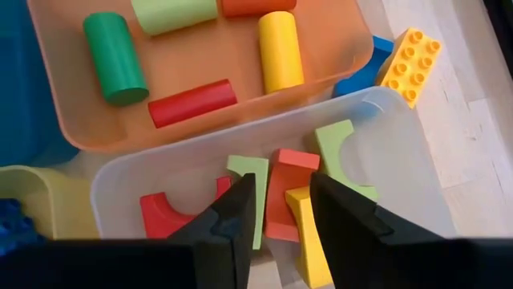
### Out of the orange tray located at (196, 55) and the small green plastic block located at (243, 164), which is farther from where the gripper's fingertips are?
The orange tray

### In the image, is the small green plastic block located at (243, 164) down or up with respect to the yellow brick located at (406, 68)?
Down

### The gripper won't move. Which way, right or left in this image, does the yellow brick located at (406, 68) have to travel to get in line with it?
Left

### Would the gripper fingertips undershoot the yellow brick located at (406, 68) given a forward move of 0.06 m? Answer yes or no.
Yes

